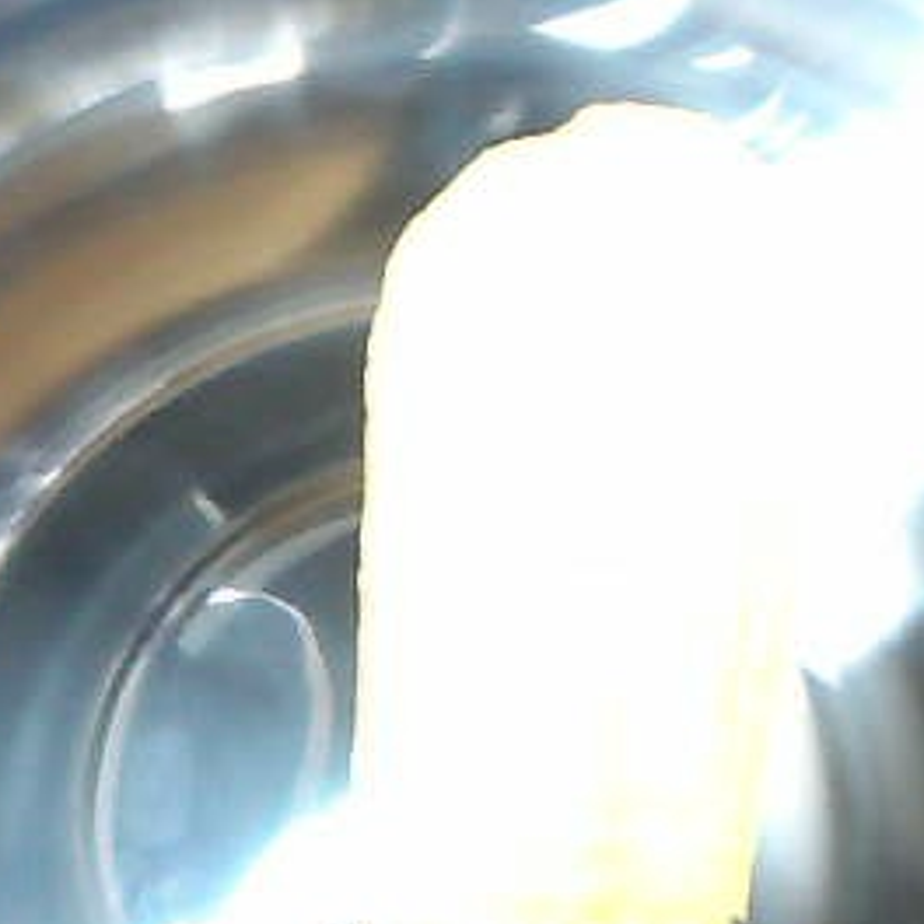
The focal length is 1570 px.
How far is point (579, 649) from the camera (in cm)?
11.5
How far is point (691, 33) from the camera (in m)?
0.233
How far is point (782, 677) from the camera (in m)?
0.125
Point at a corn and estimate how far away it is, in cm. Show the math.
Pixel: (551, 708)
Opposite edges: (371, 802), (756, 816)
Size in the image = √((756 - 371)² + (816 - 802)²) = 385 px
Real size ≈ 3.0 cm
Depth = focal length × real size / size in the image = 1570 × 3.0 / 385 = 12.2 cm
